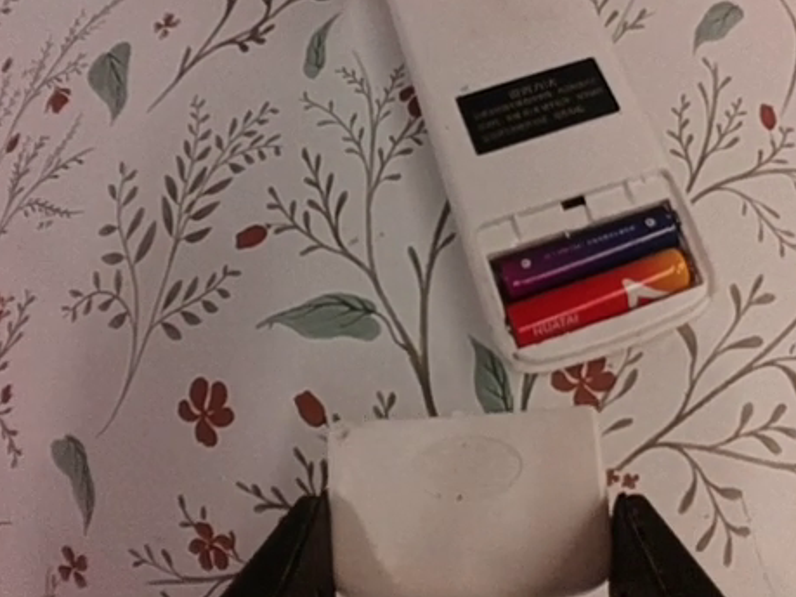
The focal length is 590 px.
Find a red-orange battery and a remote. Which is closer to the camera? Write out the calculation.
Red-orange battery: at (600, 297), depth ≈ 12.7 cm
Remote: at (510, 44), depth ≈ 14.7 cm
Depths: 12.7 < 14.7
Closer to the camera: red-orange battery
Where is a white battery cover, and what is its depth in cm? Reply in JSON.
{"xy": [467, 502], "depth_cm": 9.2}
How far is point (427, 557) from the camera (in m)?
0.089
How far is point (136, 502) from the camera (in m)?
0.130
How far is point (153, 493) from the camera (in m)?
0.130
